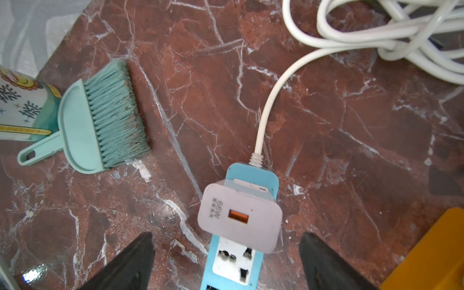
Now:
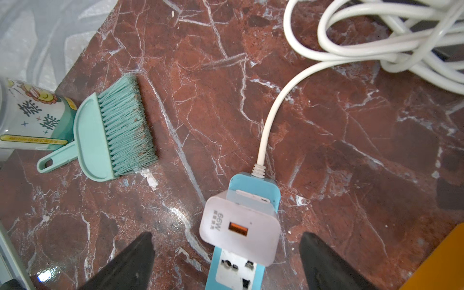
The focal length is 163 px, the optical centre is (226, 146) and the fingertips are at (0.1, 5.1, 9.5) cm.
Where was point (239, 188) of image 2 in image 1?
[237, 177]
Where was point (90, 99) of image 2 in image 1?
[76, 86]
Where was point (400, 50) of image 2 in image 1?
[398, 36]
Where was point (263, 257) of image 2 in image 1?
[264, 244]
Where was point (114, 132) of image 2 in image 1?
[103, 121]
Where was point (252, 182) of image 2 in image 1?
[250, 171]
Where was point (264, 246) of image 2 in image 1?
[265, 233]
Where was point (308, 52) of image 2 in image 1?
[307, 39]
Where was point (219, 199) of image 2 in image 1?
[218, 186]
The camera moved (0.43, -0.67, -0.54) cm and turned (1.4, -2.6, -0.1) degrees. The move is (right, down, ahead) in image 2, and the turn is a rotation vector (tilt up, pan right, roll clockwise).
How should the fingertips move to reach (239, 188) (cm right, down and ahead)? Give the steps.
Same point in image 1: (237, 177)
Lens distortion: small
Without the rotation = (237, 177) rotated by (-1.4, 2.6, 0.1) degrees = (244, 181)
Disparity in y = 181 - 188 = -7 px, too small to triangulate
Depth: about 15.6 cm
Right of the camera: about 1.3 cm
Down from the camera: about 3.7 cm
Offset = (right, down, depth) - fingertips = (1.3, 3.7, 15.6) - (0.1, 5.1, 9.5) = (1.2, -1.4, 6.1) cm
Would the fingertips close on that exact spot? no
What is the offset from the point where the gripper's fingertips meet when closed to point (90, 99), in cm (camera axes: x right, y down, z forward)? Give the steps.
Same point in image 1: (76, 86)
Lens distortion: small
Without the rotation = (76, 86) rotated by (-1.4, 2.6, 0.1) degrees = (90, 92)
Disparity in y = 92 - 99 = -7 px, too small to triangulate
Depth: about 23.4 cm
Right of the camera: about -19.5 cm
Down from the camera: about -6.2 cm
Offset = (right, down, depth) - fingertips = (-19.5, -6.2, 23.4) - (0.1, 5.1, 9.5) = (-19.6, -11.3, 13.9) cm
Would the fingertips close on that exact spot? no
